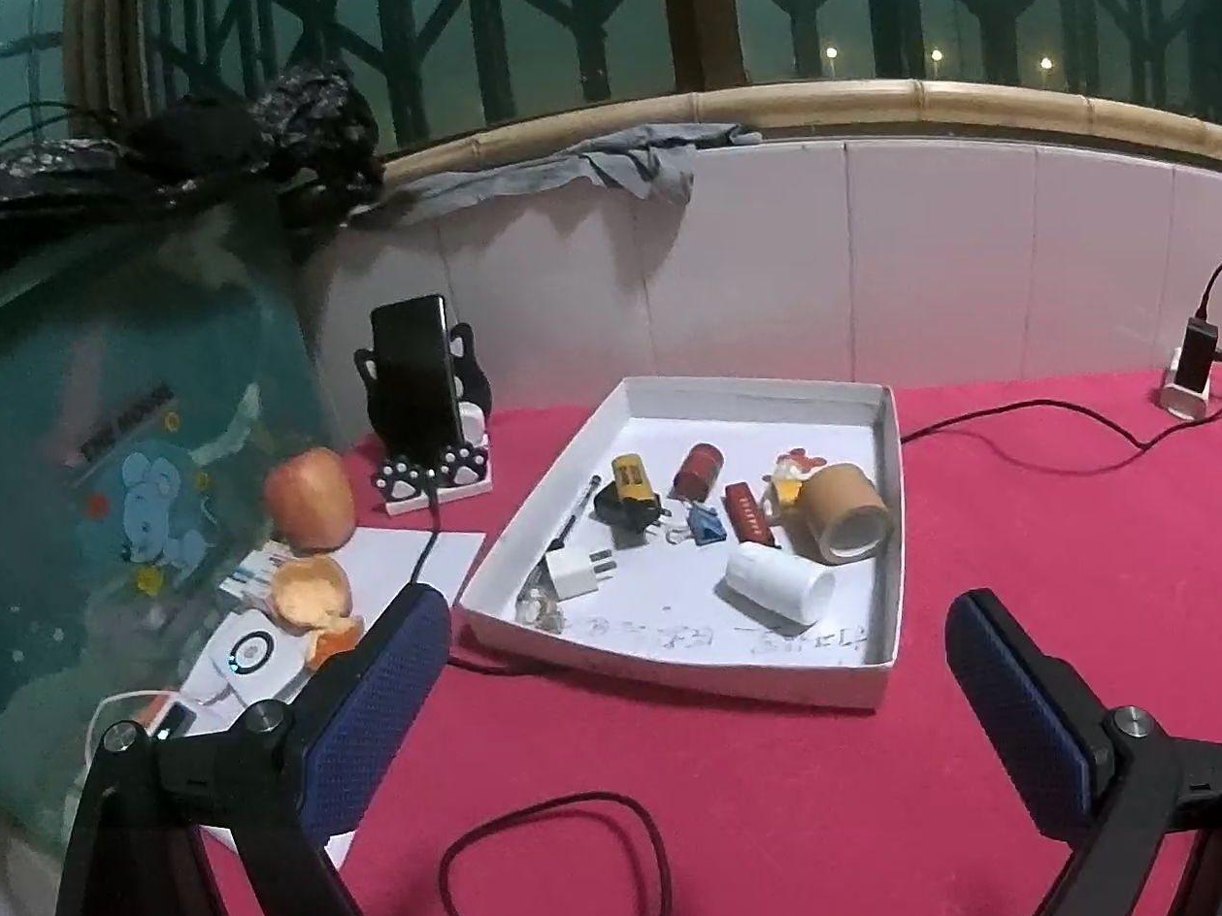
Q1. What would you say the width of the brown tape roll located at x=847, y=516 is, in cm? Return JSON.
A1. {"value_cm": 5.0}

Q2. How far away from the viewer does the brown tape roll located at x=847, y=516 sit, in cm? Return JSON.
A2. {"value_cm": 35.9}

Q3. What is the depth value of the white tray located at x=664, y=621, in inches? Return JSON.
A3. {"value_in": 14.0}

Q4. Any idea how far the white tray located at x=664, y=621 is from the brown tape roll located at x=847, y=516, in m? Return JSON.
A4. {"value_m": 0.130}

